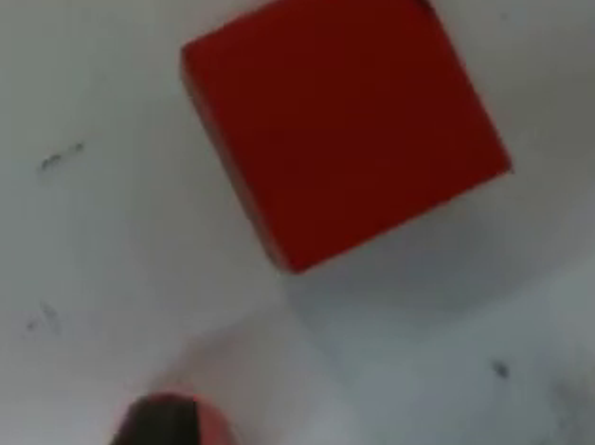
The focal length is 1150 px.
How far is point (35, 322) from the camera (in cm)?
26.4
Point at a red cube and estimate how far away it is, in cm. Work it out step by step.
Location: (349, 124)
Opposite edges: (226, 167), (455, 53)
Size in the image = sqrt((455 - 226)^2 + (167 - 53)^2) = 256 px
Actual size ≈ 5.0 cm
Depth = focal length * actual size / size in the image = 1150 * 5.0 / 256 = 22.5 cm
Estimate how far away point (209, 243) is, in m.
0.267
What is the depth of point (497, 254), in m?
0.272
